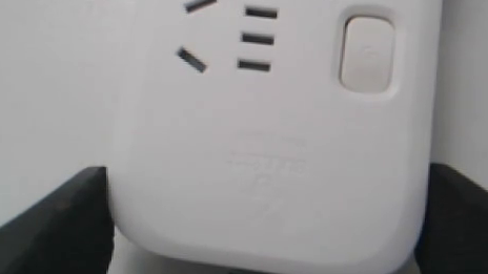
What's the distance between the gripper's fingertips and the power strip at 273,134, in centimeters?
2.6 centimeters

